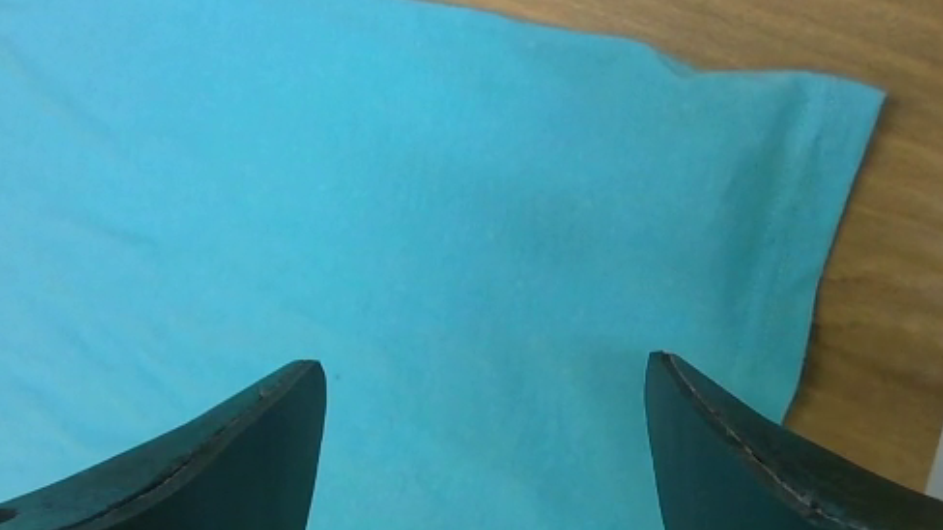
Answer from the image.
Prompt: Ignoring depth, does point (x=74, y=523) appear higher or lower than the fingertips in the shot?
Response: In the shot, point (x=74, y=523) appears lower than the fingertips.

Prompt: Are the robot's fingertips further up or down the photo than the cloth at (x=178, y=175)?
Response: The robot's fingertips are further down in the photo.

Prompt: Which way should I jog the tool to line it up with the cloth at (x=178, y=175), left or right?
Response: I'm going with left.

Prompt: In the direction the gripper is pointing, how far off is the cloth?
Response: 0.138m along the approach axis.

